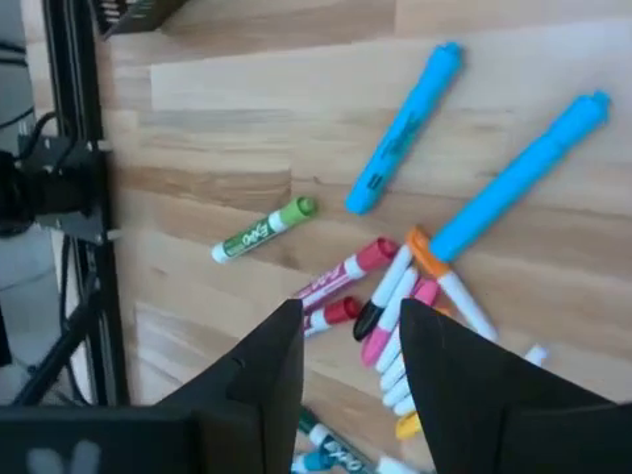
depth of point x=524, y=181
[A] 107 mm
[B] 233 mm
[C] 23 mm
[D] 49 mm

[B] 233 mm

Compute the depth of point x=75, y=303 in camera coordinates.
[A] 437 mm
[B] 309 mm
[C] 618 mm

[C] 618 mm

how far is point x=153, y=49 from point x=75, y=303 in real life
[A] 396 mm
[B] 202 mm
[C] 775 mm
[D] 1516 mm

[A] 396 mm

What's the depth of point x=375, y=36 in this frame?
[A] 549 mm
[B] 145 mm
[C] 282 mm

[C] 282 mm

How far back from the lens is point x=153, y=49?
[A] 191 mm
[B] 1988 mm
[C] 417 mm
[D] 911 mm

[C] 417 mm

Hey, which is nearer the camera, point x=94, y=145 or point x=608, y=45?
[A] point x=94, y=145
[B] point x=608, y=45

[B] point x=608, y=45

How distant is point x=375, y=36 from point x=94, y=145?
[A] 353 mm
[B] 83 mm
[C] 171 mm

[A] 353 mm

